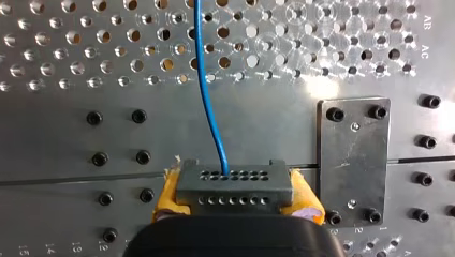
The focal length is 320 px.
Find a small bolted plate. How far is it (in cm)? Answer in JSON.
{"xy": [353, 137], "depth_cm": 23.7}
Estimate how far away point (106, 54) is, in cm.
22.0
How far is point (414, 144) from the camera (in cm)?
24.6
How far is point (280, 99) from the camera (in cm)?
23.3
